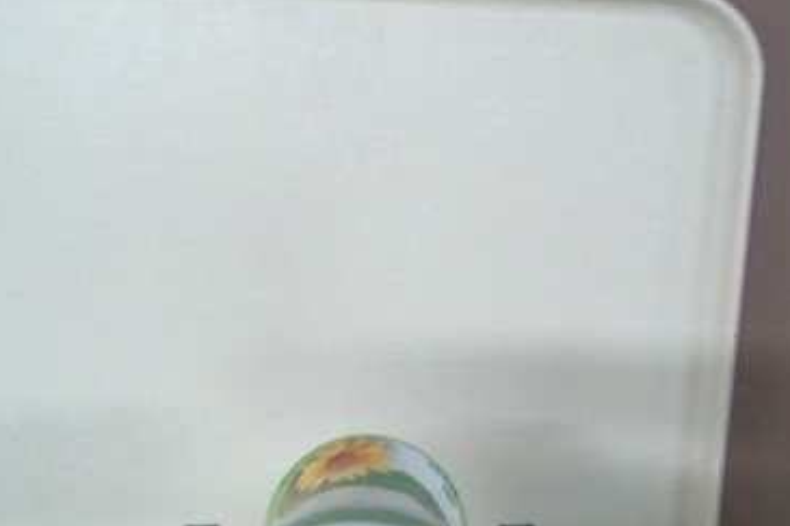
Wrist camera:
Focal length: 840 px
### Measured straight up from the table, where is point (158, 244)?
0.0 centimetres

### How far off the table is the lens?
34.4 centimetres

